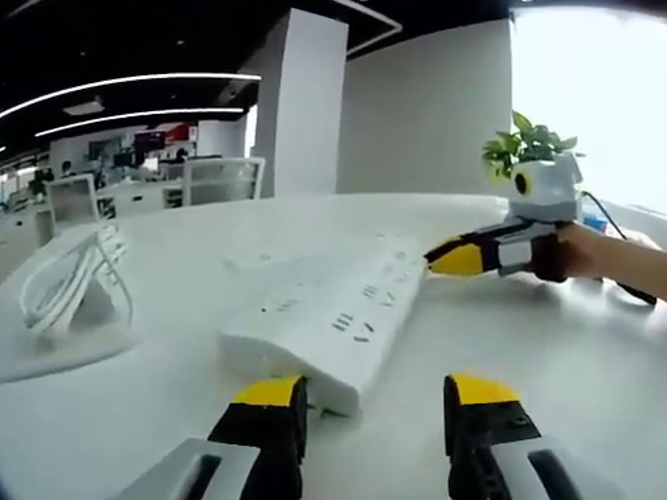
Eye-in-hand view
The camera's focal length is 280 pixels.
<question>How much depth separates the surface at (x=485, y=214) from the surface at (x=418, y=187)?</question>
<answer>2.051 meters, approximately.</answer>
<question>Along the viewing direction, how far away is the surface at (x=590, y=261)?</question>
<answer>0.197 meters from the camera.</answer>
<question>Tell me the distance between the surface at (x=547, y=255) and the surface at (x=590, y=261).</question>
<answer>approx 0.062 meters</answer>
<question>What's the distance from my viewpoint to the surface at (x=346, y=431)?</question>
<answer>The depth is 0.109 meters.</answer>
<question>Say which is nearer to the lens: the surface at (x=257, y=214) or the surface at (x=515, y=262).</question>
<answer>The surface at (x=515, y=262), I think.</answer>
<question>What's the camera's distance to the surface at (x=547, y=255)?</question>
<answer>Approximately 0.212 meters.</answer>
